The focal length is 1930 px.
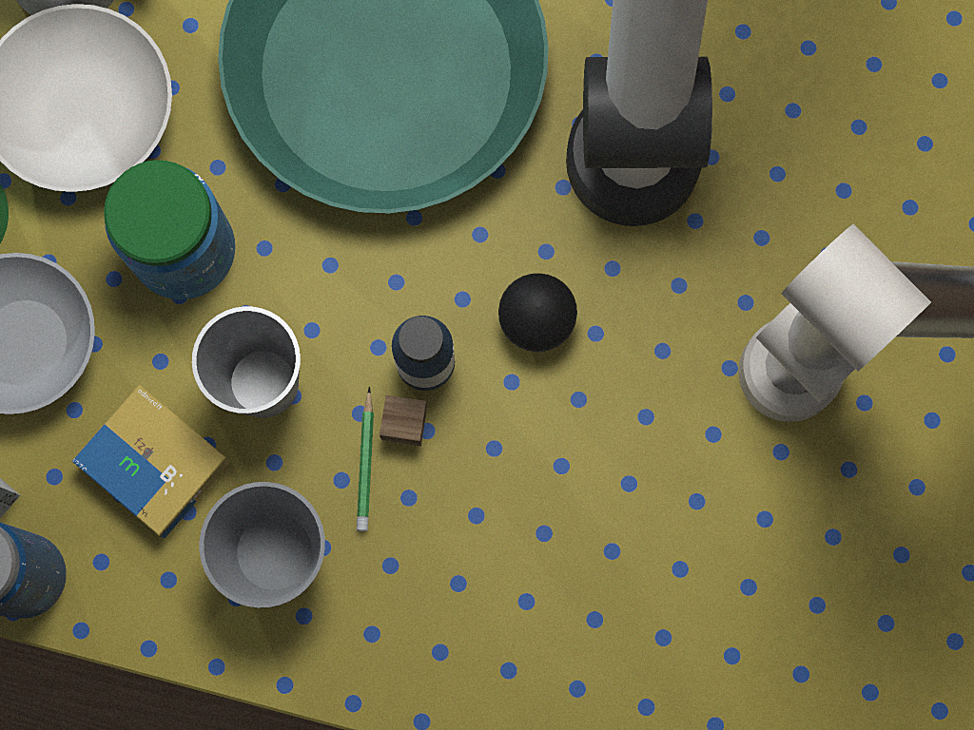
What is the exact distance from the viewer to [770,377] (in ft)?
4.478

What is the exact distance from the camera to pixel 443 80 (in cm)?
144.0

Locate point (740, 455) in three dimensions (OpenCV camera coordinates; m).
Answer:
(0.184, 0.066, 1.397)

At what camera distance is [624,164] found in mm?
1301

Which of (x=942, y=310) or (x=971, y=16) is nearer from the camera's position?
(x=942, y=310)

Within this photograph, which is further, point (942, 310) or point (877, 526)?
point (877, 526)

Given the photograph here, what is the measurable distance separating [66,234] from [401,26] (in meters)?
0.294

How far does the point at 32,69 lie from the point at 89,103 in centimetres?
4.8

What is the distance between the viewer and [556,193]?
143.0cm

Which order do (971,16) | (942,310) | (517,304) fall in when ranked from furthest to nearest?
(971,16) → (517,304) → (942,310)

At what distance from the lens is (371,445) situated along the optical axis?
4.574 feet

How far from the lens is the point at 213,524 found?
1.320 metres

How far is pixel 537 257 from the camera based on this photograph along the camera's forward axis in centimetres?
142.2

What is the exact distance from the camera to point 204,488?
1.383 m

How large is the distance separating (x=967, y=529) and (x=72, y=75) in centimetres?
73.8

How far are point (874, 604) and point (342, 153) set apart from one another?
0.508m

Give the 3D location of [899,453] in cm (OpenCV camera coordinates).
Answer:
(29.9, 6.4, 139.7)
